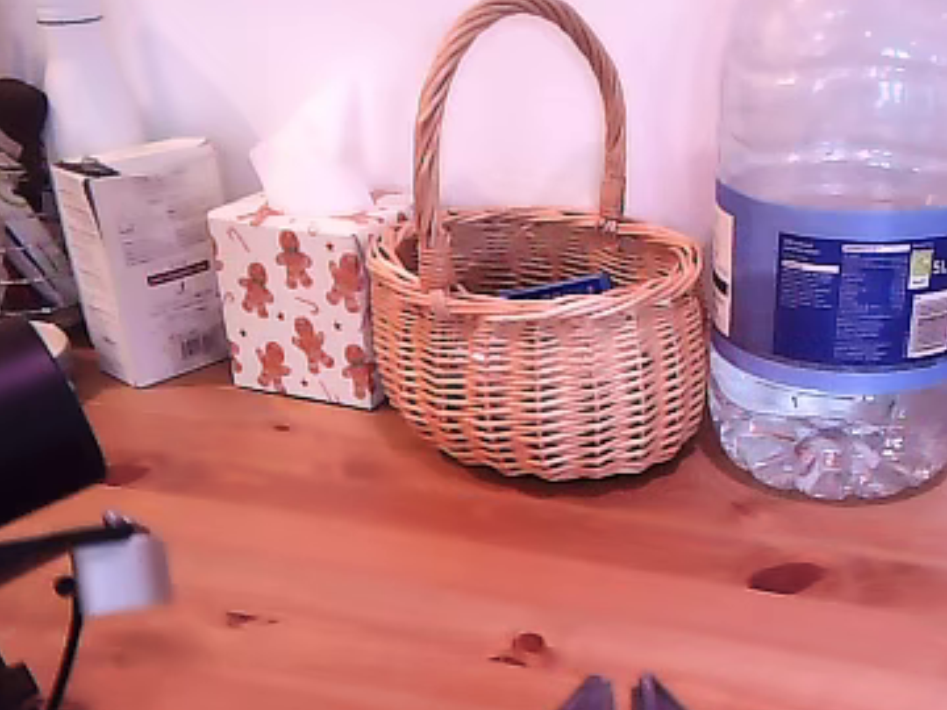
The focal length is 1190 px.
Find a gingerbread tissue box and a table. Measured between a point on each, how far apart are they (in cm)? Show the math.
Gingerbread tissue box: at (285, 293), depth ~ 77.9 cm
Table: at (927, 695), depth ~ 53.4 cm
Gap across the image ~ 41.4 cm
Depth gap = 77.9 - 53.4 = 24.5 cm
Total distance = sqrt(gap across the image**2 + depth gap**2) = sqrt(41.4**2 + 24.5**2) = 48.1 cm
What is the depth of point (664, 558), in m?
0.638
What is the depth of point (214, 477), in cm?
72.4
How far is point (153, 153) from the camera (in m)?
0.792
